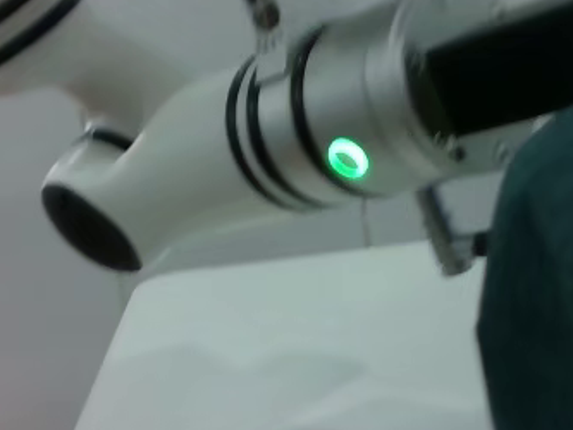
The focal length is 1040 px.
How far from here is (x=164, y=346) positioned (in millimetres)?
624

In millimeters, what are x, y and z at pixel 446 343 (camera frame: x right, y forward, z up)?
(90, 582, -72)

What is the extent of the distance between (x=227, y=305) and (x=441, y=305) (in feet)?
0.463

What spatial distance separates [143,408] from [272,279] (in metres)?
0.193

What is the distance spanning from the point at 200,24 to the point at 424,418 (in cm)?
88.2

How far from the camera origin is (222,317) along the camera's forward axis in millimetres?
662

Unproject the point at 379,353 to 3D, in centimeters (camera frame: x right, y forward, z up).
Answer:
(5.2, 58.1, -7.8)

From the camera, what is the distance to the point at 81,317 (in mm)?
1491

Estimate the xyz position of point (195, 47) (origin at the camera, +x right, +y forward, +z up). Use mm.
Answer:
(-112, 1308, 206)

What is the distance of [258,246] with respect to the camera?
1.370 meters

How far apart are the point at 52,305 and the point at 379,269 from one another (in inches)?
34.35

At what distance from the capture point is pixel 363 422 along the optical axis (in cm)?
50.4

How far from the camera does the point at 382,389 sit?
537 mm

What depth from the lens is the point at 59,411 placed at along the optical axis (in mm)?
1549

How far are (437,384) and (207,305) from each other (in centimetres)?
20.2

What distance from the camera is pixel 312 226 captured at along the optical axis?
4.426ft

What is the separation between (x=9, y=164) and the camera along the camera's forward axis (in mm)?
1422
